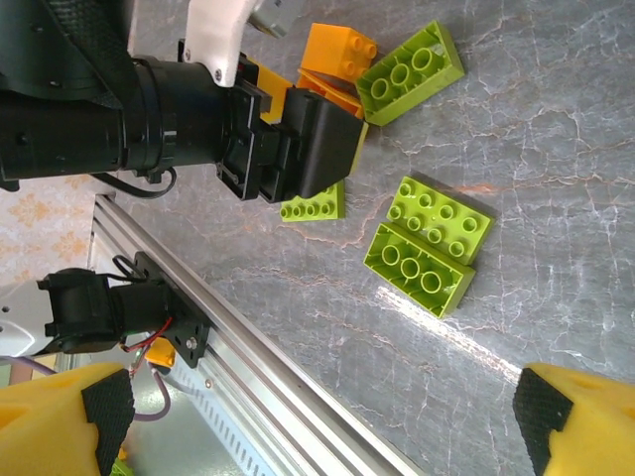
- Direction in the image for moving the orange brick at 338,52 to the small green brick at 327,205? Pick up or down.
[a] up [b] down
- b
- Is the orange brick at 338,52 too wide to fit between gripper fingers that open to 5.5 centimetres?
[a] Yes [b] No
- b
